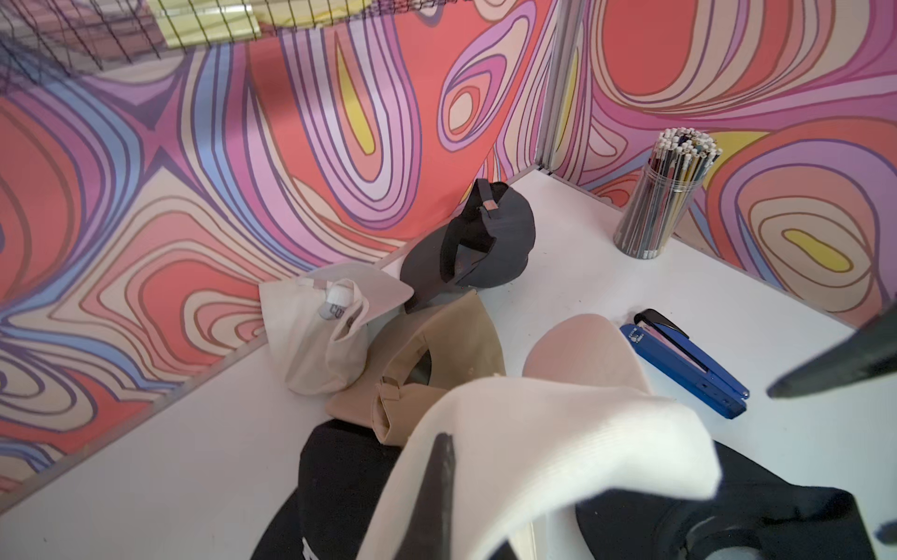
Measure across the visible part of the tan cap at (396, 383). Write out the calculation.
Physical size ~ 20.3 cm
Opposite edges: (344, 420), (489, 318)
Apparent size = sqrt((489 - 344)**2 + (420 - 318)**2) = 177 px
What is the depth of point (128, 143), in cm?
31.4
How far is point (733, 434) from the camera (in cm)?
38.2
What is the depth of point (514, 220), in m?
0.45
